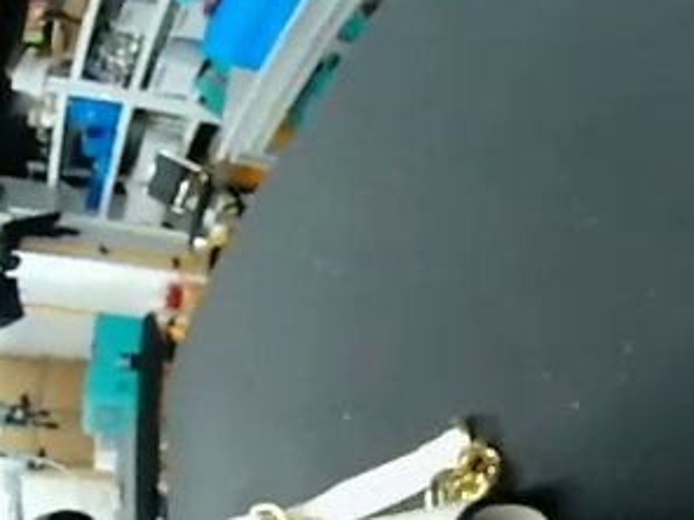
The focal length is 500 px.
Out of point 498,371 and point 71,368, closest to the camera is point 498,371.
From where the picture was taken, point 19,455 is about 173.3 centimeters away.
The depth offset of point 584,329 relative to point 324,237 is -20.6 centimeters.
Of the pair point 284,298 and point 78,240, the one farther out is point 78,240.
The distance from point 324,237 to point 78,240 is 348.0 centimeters.
